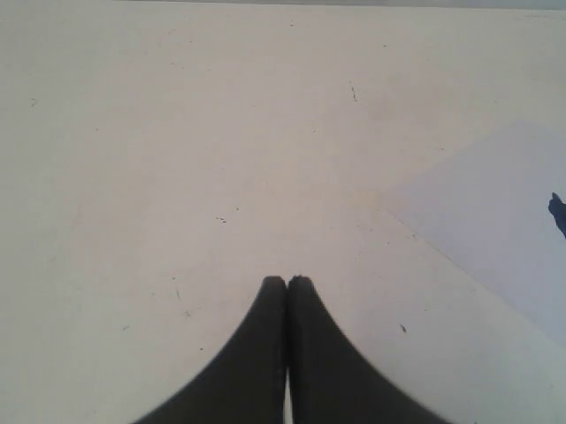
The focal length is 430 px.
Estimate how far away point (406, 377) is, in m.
0.235
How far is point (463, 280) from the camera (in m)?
0.284
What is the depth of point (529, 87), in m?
0.478
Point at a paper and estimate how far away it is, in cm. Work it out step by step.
Pixel: (494, 220)
Edges: (416, 233), (559, 233)
Span in the image = 559 − 416 = 143 px
True span ≈ 10.2 cm
Distance from the camera = focal length × true span ÷ span in the image = 430 × 10.2 ÷ 143 = 30.7 cm
